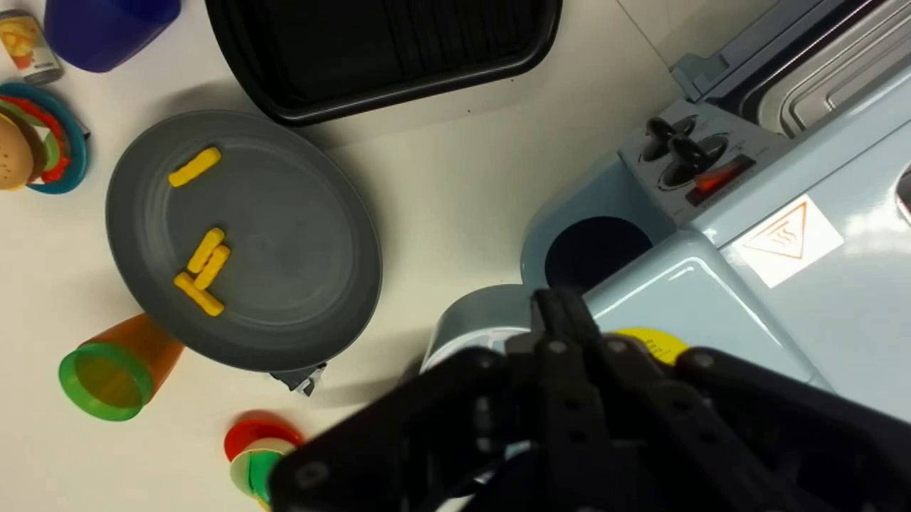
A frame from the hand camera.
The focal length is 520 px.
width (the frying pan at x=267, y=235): 25.1 centimeters
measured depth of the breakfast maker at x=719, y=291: 24.0 centimeters
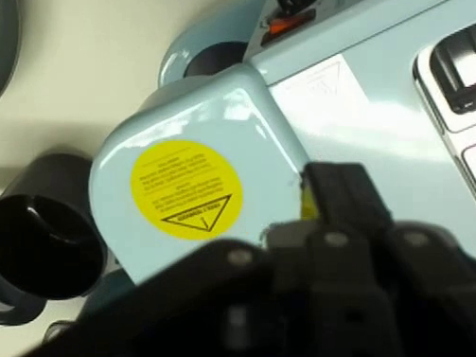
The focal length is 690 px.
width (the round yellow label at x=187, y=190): 6.3 centimeters
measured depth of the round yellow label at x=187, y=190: 38.8 centimeters
